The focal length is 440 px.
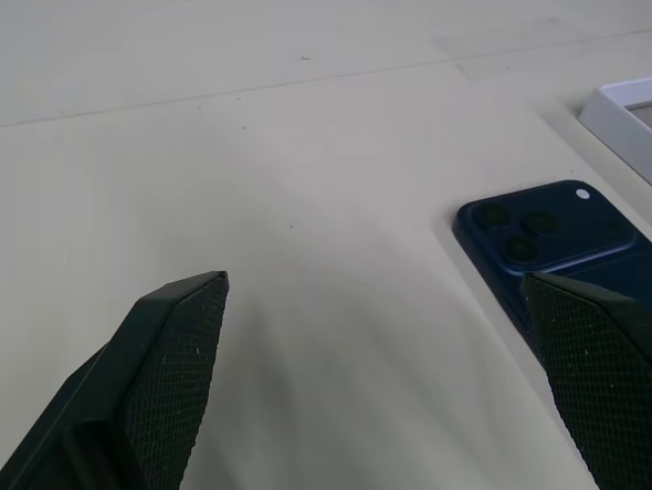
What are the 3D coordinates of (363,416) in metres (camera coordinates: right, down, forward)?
(0.011, 0.052, 0.130)

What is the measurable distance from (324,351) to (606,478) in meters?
0.09

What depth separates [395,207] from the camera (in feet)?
0.62

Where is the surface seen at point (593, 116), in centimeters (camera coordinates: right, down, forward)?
(14.7, -7.1, 23.3)

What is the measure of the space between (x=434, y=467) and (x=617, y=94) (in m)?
0.23

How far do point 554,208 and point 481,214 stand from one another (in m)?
0.03

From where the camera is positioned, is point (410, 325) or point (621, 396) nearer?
point (621, 396)

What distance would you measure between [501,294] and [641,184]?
0.12 meters

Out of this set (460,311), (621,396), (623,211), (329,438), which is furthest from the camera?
(623,211)

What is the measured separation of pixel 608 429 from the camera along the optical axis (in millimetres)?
69

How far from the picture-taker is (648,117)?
0.25 m

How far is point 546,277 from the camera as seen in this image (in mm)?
95

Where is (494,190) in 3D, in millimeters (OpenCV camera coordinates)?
(79, -25, 201)

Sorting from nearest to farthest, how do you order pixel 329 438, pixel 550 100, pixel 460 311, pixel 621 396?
pixel 621 396 < pixel 329 438 < pixel 460 311 < pixel 550 100

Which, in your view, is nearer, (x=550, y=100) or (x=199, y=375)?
(x=199, y=375)

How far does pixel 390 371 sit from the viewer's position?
140 millimetres

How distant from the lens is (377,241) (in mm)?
176

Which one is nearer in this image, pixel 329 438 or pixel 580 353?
pixel 580 353

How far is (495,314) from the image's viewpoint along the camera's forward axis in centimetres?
15.7

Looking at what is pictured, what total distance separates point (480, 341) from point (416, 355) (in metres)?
0.02

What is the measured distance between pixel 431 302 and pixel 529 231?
0.05 metres

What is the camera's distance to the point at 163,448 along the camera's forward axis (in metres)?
0.07

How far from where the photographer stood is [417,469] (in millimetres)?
121
